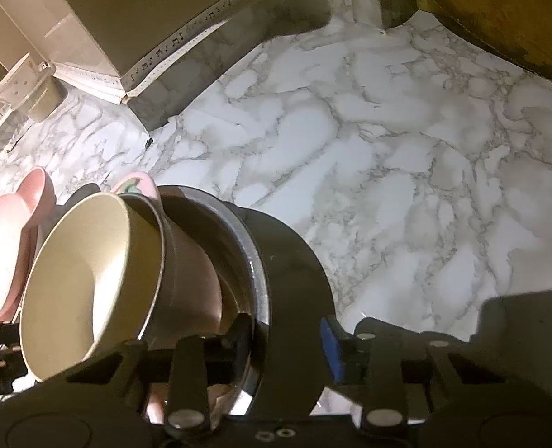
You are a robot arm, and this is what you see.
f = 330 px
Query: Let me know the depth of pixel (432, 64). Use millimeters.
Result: That's 281 millimeters.
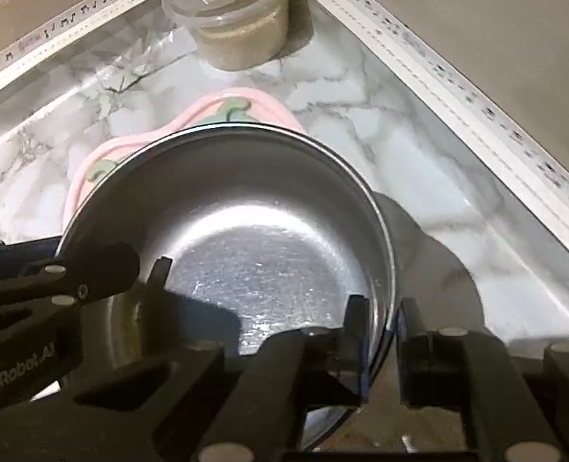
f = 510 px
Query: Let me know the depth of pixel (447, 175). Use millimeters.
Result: That's 335 millimeters.
